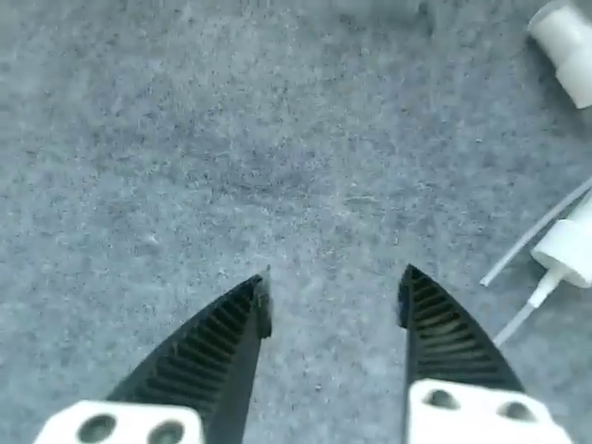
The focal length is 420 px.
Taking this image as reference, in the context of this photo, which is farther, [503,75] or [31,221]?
[31,221]

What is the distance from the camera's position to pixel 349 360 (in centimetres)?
18.3

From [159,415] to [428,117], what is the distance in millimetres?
160

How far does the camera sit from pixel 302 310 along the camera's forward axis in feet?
0.618

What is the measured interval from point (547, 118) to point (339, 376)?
142mm

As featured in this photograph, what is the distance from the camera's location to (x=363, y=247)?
0.186 meters

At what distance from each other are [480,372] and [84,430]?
2.98 inches

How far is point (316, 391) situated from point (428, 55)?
157 millimetres

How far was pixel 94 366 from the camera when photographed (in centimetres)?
20.0

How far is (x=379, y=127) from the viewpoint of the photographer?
0.617 ft

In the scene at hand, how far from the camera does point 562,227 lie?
0.158 metres

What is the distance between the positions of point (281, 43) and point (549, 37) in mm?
116

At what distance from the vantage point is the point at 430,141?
0.184 m

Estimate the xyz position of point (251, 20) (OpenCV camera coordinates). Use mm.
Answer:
(-21, -96, 202)

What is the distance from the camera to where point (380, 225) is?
0.185 meters

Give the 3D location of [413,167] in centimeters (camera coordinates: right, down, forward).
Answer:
(5.2, -2.3, 18.4)

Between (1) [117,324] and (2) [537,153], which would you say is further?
(1) [117,324]

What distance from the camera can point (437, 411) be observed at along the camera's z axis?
0.248 ft

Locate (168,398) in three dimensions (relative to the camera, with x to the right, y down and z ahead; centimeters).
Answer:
(-2.5, 3.6, 8.4)

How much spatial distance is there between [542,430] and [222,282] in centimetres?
14.5

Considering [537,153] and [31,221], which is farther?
[31,221]
